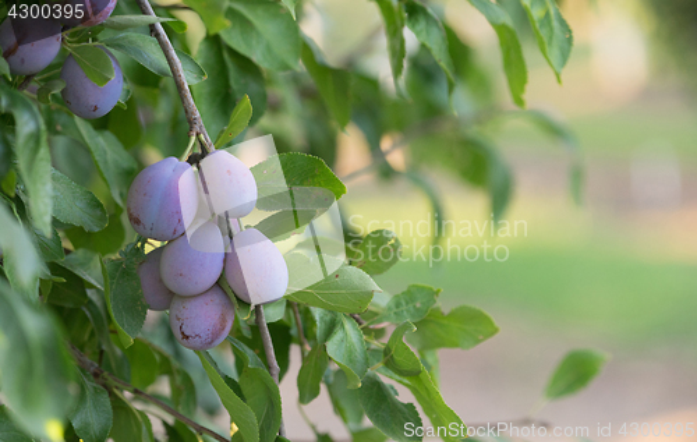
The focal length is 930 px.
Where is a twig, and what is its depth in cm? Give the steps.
Position in the image: (269, 353)
Endpoints: (258, 304), (285, 435)
Apparent size = √((285 - 258)² + (435 - 304)²) = 134 px
True size ≈ 7.4 cm
Depth = focal length × true size / apparent size = 930 × 7.4 / 134 = 51.4 cm
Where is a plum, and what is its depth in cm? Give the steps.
Position in the image: (163, 200)
Endpoints: (148, 237), (177, 159)
Apparent size = √((177 - 148)² + (237 - 159)²) = 83 px
True size ≈ 4.1 cm
Depth = focal length × true size / apparent size = 930 × 4.1 / 83 = 45.9 cm
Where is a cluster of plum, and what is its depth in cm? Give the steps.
Position in the image: (202, 246)
Endpoints: (184, 162), (222, 340)
Apparent size = √((222 - 184)² + (340 - 162)²) = 182 px
True size ≈ 9.2 cm
Depth = focal length × true size / apparent size = 930 × 9.2 / 182 = 47.0 cm
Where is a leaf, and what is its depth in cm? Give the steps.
Position in the image: (154, 56)
Endpoints: (105, 39), (205, 77)
Apparent size = √((205 - 105)² + (77 - 39)²) = 107 px
True size ≈ 5.5 cm
Depth = focal length × true size / apparent size = 930 × 5.5 / 107 = 47.8 cm
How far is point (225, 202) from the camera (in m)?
0.461
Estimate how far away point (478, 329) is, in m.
0.614
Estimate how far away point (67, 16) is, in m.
0.459
